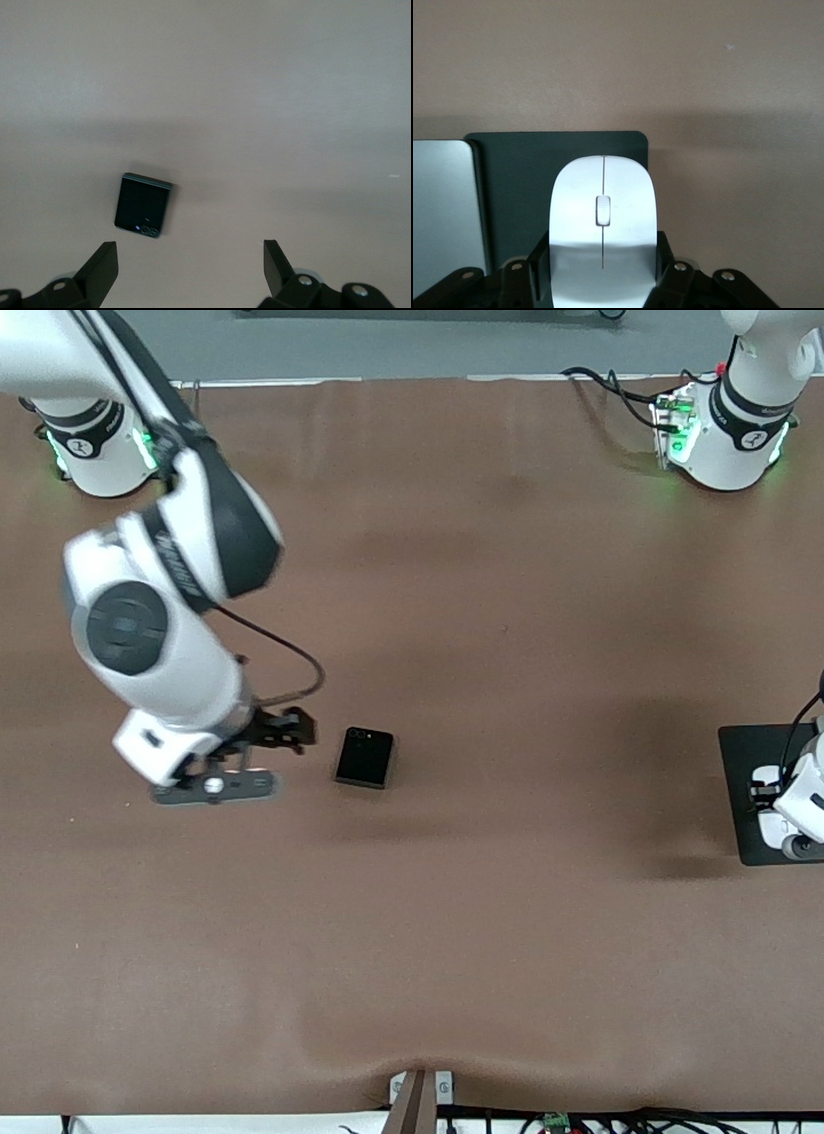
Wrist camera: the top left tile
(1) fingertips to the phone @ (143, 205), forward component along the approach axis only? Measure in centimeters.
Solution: Looks like 19.0 centimeters.
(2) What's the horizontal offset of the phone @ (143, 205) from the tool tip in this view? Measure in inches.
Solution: 3.1 inches left, roughly.
